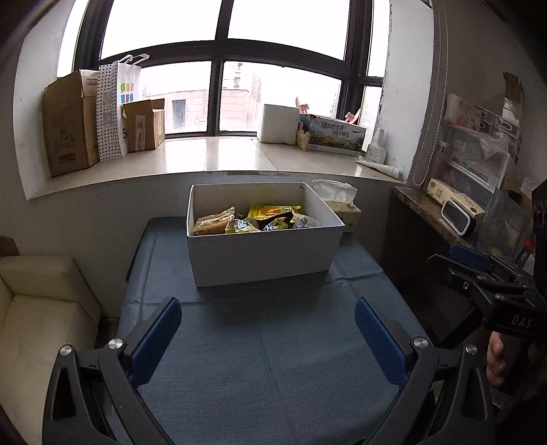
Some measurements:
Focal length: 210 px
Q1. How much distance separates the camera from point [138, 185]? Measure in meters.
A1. 0.476 m.

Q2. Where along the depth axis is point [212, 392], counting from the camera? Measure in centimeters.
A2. 22.7 cm.

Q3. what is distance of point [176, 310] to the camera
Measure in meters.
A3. 0.102 m.

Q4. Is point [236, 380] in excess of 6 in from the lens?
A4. Yes.

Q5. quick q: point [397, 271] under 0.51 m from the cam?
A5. No.

